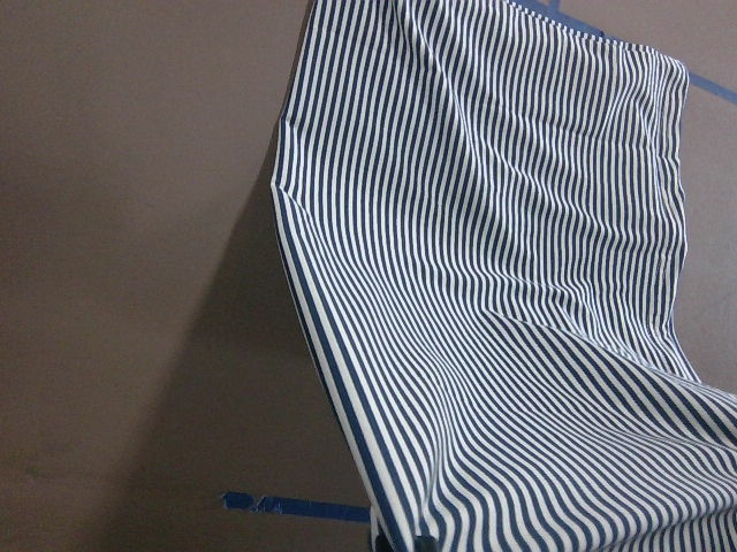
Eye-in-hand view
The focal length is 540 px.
Judging by eye, the spot at pixel <194, 215> is 33 centimeters from the camera.
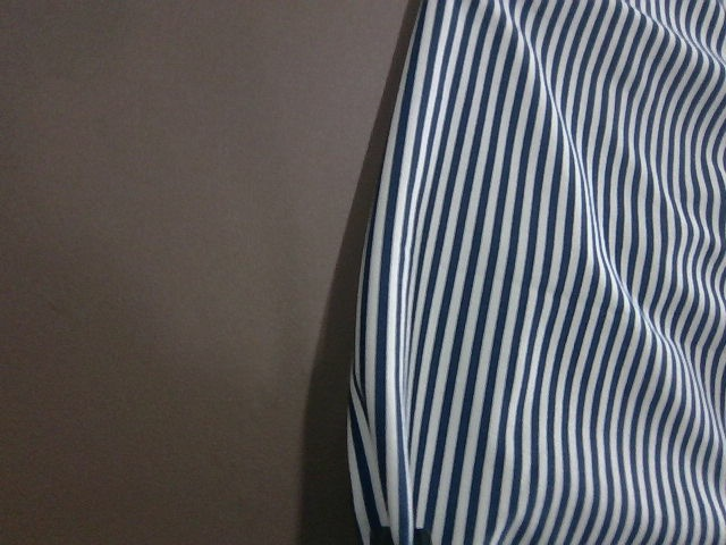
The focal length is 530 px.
Judging by eye, the spot at pixel <30, 485> is 14 centimeters from the camera.
